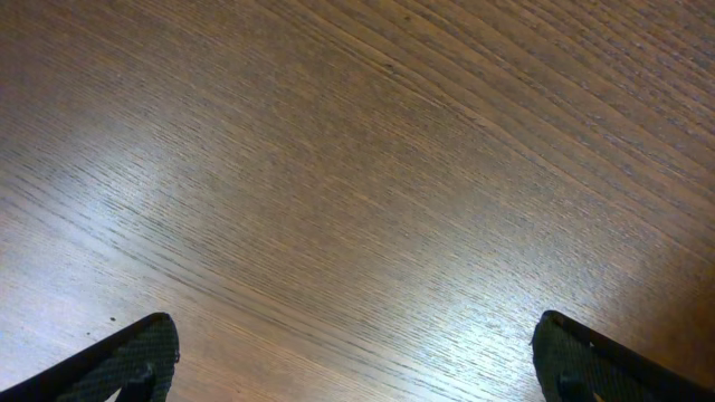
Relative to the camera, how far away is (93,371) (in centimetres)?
6.6

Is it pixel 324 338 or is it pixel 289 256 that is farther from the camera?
pixel 324 338

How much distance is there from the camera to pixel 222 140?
18.2 centimetres

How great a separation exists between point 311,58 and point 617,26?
12.4 centimetres

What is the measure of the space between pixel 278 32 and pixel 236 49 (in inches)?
0.85

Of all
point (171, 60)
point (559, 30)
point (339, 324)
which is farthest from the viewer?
point (339, 324)

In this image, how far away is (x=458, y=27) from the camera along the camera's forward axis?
0.148 m

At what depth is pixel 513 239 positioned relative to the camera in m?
0.183

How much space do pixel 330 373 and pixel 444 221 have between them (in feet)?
0.437

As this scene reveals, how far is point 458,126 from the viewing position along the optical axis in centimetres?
16.4

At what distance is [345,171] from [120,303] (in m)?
0.183

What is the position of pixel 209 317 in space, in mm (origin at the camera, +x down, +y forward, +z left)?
(75, 233, 97)

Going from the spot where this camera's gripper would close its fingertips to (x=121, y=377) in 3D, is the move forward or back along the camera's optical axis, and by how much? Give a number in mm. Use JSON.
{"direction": "back", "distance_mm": 22}

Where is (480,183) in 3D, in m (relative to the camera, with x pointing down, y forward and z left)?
(-0.009, 0.173, -0.058)

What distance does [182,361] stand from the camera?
0.834ft

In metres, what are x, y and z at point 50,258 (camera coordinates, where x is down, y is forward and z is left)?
(0.036, 0.231, 0.199)

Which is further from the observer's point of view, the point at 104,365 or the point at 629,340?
the point at 629,340

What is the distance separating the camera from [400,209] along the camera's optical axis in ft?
0.605

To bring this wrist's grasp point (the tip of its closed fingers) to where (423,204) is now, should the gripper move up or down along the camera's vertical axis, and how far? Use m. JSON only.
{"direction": "up", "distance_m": 0.032}

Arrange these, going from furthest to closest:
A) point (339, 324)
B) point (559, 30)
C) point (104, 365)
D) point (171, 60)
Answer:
1. point (339, 324)
2. point (171, 60)
3. point (559, 30)
4. point (104, 365)

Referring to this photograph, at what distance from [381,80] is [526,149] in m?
0.072

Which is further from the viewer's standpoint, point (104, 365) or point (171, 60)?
point (171, 60)

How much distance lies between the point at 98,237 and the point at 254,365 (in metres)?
0.128

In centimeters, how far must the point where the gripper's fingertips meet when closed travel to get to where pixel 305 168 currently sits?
10.4

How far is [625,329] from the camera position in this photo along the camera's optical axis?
19.6 cm

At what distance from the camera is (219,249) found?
210 mm

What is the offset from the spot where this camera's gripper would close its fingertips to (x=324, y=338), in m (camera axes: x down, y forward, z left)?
(0.052, 0.132, 0.021)
